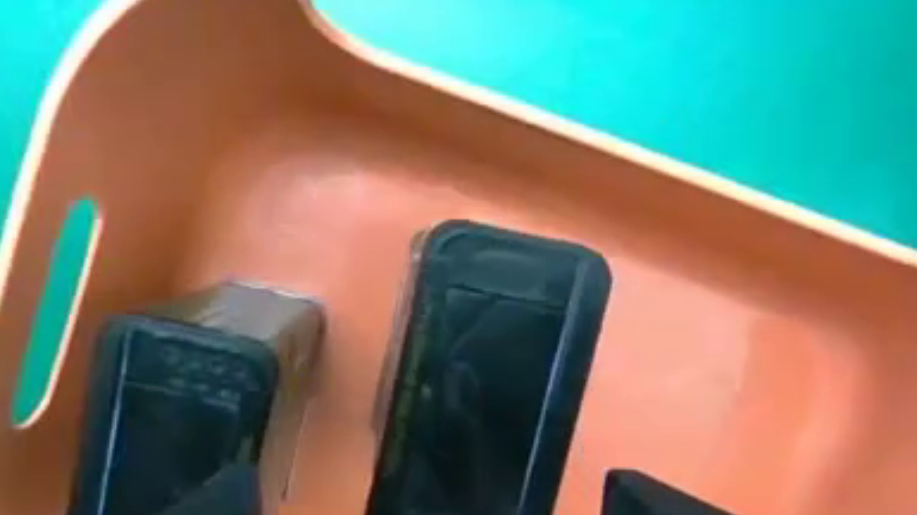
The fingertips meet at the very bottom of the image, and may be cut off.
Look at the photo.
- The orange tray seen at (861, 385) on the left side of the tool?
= nope
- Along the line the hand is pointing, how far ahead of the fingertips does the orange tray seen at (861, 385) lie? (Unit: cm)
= 9.2
